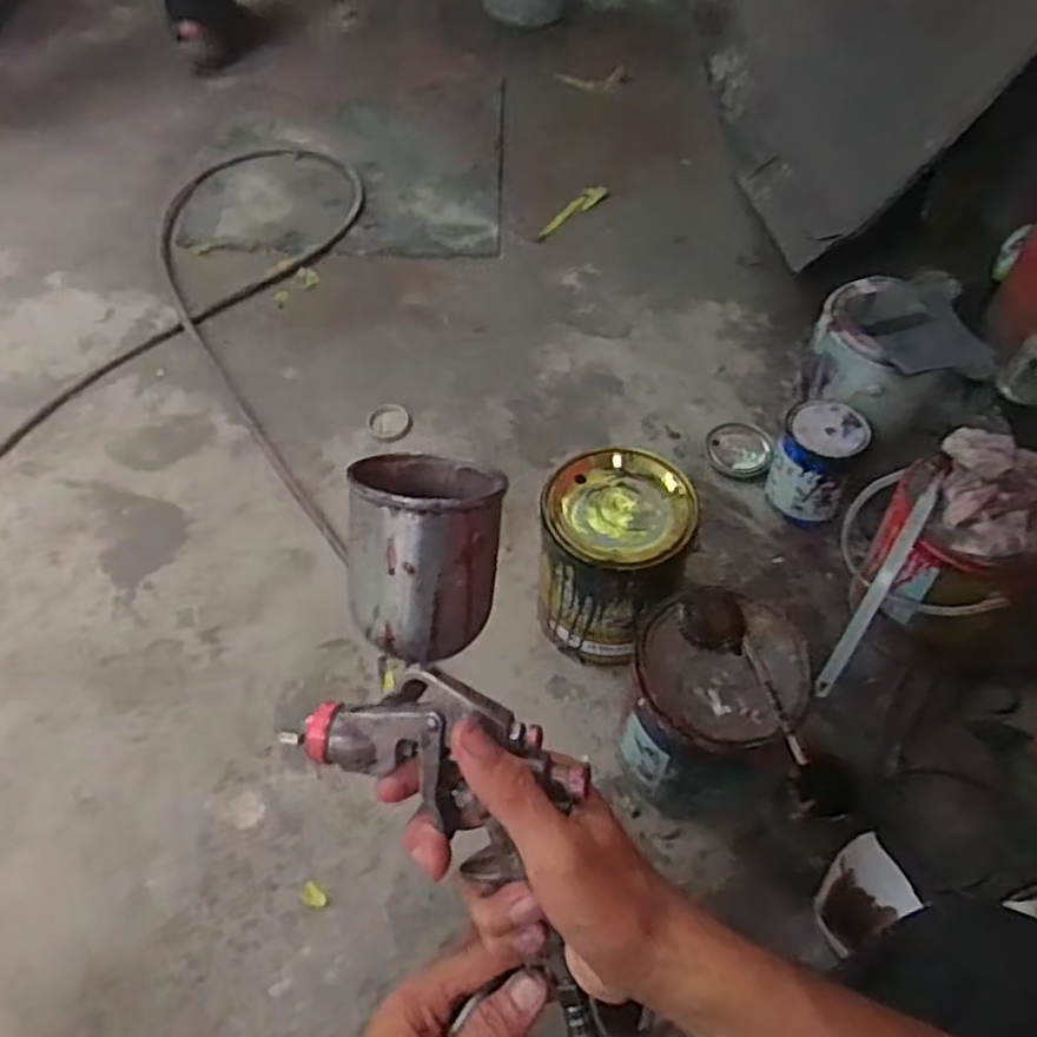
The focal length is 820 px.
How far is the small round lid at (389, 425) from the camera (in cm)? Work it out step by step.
Endpoints: (366, 423), (413, 423)
Actual size: about 6.7 cm
Size in pixels = 413 - 366 = 47 px
Distance from the camera = focal length * actual size / size in pixels = 820 * 6.7 / 47 = 116.9 cm
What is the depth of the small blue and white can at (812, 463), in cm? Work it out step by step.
Endpoints: (842, 403), (786, 519)
Actual size: about 16.5 cm
Size in pixels = sqrt((842 - 786)^2 + (519 - 403)^2) = 129 px
Distance from the camera = focal length * actual size / size in pixels = 820 * 16.5 / 129 = 104.9 cm
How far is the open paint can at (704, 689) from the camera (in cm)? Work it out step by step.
Endpoints: (709, 586), (709, 820)
Actual size: about 23.0 cm
Size in pixels = 820 - 586 = 234 px
Distance from the camera = focal length * actual size / size in pixels = 820 * 23.0 / 234 = 80.6 cm
